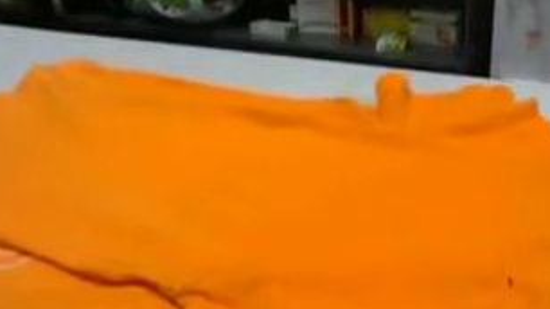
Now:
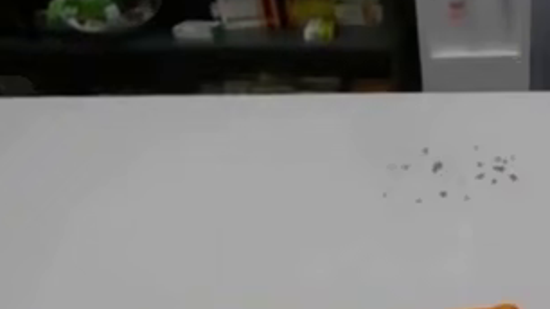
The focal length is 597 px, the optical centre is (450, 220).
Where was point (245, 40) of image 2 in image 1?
[317, 43]
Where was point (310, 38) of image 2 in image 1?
[381, 50]
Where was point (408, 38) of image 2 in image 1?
[479, 63]
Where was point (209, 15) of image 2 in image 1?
[286, 16]
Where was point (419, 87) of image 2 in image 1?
hidden
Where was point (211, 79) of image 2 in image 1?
hidden
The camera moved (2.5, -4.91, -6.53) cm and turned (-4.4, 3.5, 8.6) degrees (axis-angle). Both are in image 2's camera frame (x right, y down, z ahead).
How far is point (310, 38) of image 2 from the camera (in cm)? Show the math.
Match in image 1: (381, 50)
Lens distortion: small
Without the rotation = (381, 50) rotated by (4.4, -3.5, -8.6) degrees = (313, 13)
Parallax in y = 13 - 38 = -25 px
Pixels from centre = 13 - 220 = -207 px
Depth = (focal length * move down - pixels from centre * move ahead) / parallax = (597 * (-4.91) - (-207) * (-6.53)) / (-25) = (-2931.27 - 1351.71) / (-25) = -4282.98 / (-25) = 171.3 cm
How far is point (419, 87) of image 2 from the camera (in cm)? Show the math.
Match in image 1: hidden, so can't triangulate
Depth ≈ 184.7 cm
